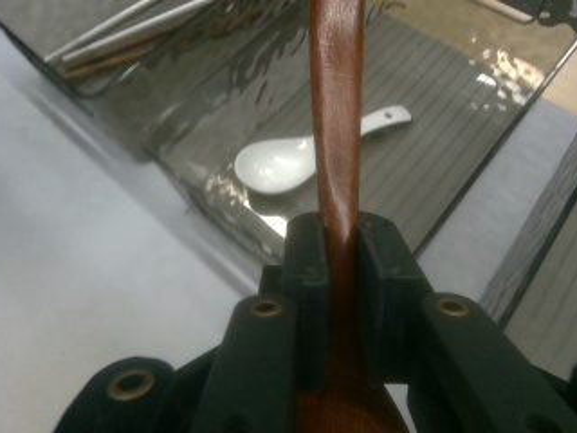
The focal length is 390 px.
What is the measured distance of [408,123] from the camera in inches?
11.37

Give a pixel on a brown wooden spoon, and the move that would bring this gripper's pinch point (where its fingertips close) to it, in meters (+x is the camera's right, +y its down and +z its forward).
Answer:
[336,109], offset (-0.002, -0.032, -0.020)

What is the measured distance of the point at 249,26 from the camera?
11.16 inches

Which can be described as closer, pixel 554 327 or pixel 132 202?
pixel 554 327

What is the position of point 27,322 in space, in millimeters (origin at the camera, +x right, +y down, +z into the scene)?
(-168, 68, 258)

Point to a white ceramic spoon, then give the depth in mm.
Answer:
(282, 163), 265 mm

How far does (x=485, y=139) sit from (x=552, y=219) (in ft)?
0.357

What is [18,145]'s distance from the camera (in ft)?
1.042

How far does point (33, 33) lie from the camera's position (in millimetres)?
335

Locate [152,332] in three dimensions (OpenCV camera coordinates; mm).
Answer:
(-85, 73, 247)

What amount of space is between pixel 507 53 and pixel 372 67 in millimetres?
107

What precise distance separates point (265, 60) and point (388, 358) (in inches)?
9.43

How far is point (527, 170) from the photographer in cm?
26.6

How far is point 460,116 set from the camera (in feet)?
0.944

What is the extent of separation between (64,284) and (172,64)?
16.2 centimetres

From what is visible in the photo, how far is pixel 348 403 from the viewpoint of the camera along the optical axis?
0.085m

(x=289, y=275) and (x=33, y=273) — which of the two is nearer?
(x=289, y=275)

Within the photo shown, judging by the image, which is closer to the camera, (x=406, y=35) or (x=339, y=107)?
(x=339, y=107)

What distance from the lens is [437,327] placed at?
62 mm
